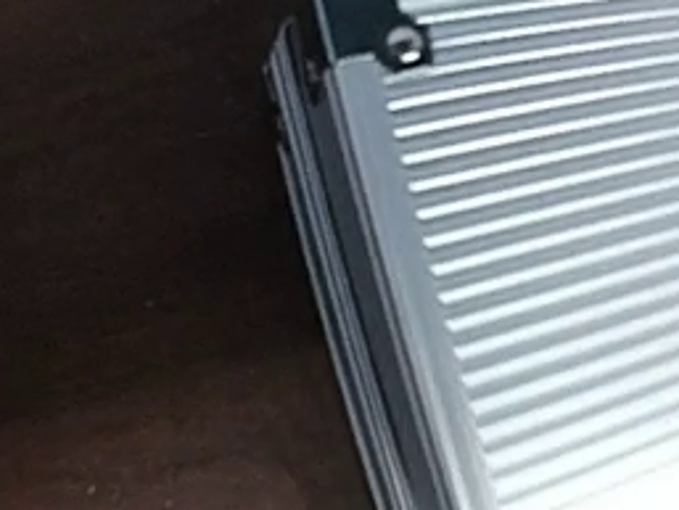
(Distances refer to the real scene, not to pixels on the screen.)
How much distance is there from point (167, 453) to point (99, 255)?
0.05 metres

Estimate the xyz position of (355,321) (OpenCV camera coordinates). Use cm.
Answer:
(0.3, 1.3, 17.7)

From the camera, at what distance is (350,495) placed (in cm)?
20.5

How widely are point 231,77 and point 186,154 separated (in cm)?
2.2

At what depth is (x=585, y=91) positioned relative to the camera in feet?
0.53

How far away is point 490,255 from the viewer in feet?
0.50

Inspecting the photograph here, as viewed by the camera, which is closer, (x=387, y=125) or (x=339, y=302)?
(x=387, y=125)

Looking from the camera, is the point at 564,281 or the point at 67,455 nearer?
the point at 564,281

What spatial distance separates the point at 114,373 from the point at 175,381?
0.046ft

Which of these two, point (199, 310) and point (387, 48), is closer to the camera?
point (387, 48)

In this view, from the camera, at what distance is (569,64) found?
16.0cm

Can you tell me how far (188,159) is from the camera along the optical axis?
0.682 ft

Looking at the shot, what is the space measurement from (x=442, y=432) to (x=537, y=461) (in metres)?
0.02

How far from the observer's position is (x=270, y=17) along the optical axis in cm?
21.7

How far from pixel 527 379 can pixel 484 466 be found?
0.66 inches

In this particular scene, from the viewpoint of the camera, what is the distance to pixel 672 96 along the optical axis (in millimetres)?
164

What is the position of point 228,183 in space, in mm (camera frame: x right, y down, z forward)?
(-26, -17, 209)

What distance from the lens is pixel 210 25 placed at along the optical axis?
0.21 meters

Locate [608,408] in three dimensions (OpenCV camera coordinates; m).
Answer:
(0.048, 0.028, 0.152)

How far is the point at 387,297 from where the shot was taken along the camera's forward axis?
0.491 feet

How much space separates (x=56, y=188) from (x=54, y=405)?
0.05 m
